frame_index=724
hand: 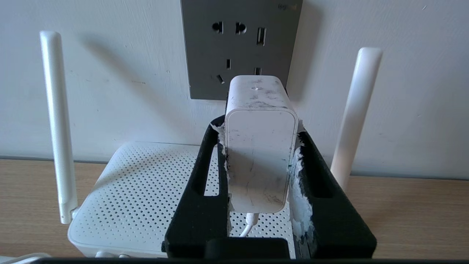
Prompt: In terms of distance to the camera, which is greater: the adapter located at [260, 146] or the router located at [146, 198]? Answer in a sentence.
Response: The router is farther.

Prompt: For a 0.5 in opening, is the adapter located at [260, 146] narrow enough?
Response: No

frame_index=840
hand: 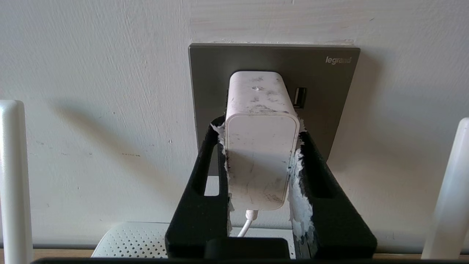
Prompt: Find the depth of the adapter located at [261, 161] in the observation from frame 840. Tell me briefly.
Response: Approximately 4.2 in.

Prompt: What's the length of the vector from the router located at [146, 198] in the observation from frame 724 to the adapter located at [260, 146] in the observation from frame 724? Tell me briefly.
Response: Around 6.9 in, point to point.

